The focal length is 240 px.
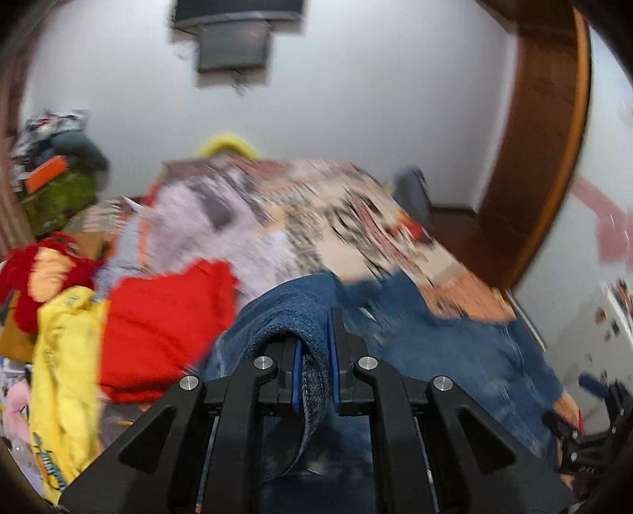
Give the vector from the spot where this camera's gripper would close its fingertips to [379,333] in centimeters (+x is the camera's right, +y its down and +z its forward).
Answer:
(8.4, 7.1, 18.0)

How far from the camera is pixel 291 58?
1010mm

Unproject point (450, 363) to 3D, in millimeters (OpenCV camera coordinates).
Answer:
(196, 161, 295)

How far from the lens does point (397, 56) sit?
106.5 cm

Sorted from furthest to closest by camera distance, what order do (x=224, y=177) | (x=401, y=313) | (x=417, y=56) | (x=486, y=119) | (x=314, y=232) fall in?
1. (x=486, y=119)
2. (x=417, y=56)
3. (x=224, y=177)
4. (x=314, y=232)
5. (x=401, y=313)

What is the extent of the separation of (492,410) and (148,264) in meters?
0.68

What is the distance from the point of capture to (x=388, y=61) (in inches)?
42.79

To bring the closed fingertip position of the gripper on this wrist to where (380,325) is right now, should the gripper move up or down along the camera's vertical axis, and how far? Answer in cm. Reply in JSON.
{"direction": "down", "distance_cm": 6.3}

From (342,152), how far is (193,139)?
36.39 inches

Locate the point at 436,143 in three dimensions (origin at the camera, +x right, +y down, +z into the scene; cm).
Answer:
(87.5, -82.4, 150.5)

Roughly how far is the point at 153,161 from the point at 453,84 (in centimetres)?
208.5

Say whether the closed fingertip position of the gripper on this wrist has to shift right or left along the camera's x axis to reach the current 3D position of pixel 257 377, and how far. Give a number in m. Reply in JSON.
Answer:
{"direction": "left", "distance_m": 0.019}

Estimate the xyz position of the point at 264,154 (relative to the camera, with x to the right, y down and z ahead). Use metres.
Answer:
(-0.322, -0.607, 1.356)

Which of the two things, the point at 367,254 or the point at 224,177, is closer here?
the point at 367,254

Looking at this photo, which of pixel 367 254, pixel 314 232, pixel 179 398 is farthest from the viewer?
pixel 314 232

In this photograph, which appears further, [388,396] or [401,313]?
[401,313]

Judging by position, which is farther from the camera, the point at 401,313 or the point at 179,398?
the point at 401,313

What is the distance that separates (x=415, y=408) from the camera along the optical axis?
0.06m

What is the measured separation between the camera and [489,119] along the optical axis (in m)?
1.41

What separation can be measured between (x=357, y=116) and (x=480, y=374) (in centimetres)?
146.1

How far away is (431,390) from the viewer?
0.06 metres

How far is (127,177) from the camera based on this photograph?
1.18 metres

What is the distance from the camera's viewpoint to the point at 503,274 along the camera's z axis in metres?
1.34

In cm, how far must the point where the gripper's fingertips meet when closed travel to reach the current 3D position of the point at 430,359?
26.2

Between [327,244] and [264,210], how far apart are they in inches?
9.03

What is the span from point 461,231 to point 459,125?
0.86 m

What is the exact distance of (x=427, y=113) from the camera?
1347 mm
